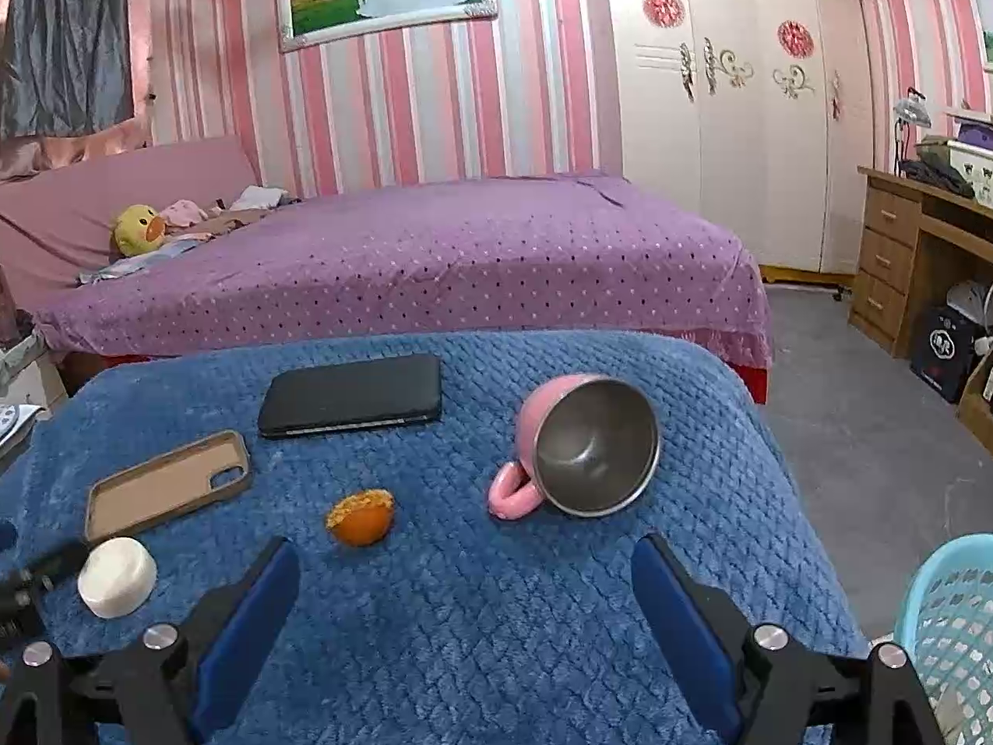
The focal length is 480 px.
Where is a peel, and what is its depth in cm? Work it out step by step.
Location: (360, 516)
Endpoints: (324, 521), (393, 515)
Size in pixels = sqrt((393 - 324)^2 + (521 - 515)^2) = 69 px
Actual size ≈ 4.0 cm
Distance from the camera = focal length * actual size / size in pixels = 480 * 4.0 / 69 = 27.8 cm
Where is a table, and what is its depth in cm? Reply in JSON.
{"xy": [501, 713], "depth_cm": 17.2}
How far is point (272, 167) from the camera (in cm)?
261.2
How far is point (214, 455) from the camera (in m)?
0.35
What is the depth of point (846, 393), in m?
1.19
